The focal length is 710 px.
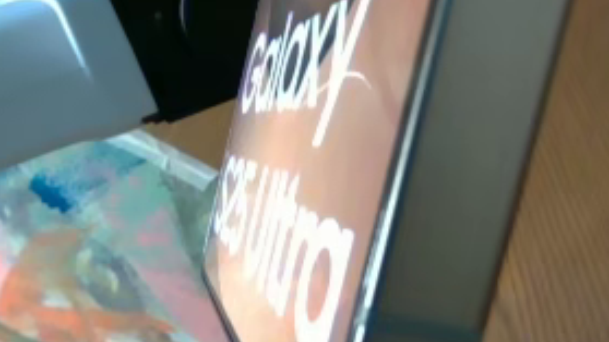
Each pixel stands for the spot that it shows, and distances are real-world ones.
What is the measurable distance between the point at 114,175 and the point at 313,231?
884 mm

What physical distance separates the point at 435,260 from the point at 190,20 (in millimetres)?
190

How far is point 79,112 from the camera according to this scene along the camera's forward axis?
23.4 centimetres

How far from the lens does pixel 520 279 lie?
0.471m

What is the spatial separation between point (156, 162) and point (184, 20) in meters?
0.687

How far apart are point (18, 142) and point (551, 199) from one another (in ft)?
1.193

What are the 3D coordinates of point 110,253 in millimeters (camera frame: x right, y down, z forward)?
(-275, 117, 976)

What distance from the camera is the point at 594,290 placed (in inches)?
16.31

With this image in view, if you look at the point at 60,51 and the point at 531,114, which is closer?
the point at 531,114

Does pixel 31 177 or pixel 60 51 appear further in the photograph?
pixel 31 177

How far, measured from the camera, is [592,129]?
1.612ft

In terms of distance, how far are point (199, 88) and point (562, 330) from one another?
289mm

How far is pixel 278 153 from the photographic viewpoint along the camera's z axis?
2.90 inches

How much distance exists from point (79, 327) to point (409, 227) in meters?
1.115

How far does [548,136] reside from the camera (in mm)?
528

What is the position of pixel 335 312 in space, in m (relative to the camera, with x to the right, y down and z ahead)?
(0.002, 0.009, 0.044)

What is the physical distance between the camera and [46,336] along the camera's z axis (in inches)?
42.42

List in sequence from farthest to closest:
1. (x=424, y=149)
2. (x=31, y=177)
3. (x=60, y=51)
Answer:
1. (x=31, y=177)
2. (x=60, y=51)
3. (x=424, y=149)

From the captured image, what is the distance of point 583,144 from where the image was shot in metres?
0.490

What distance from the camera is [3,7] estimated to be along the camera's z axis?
22.5cm

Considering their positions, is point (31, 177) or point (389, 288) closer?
point (389, 288)

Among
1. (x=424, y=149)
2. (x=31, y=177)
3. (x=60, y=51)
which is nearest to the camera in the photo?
(x=424, y=149)

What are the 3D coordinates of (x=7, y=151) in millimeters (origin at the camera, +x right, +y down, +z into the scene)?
(-103, -7, 239)
